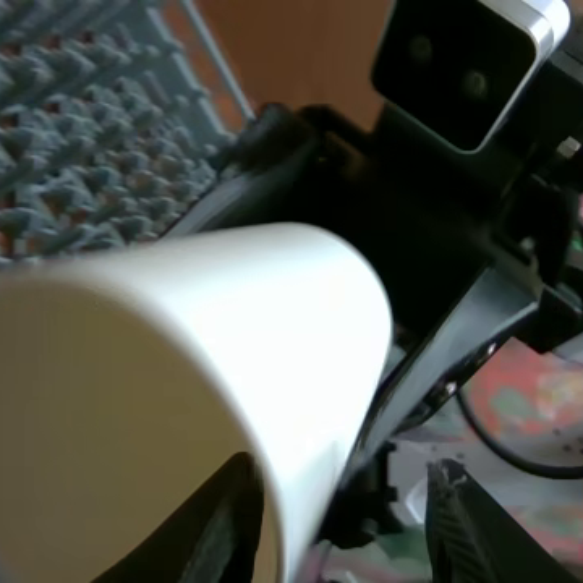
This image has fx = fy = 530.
- Tell me whether the white cup is above or below the gripper axis in the wrist view, and how far. Answer in millimetres.
- 34 mm up
- Camera view: the white cup left or right of the gripper?
- left
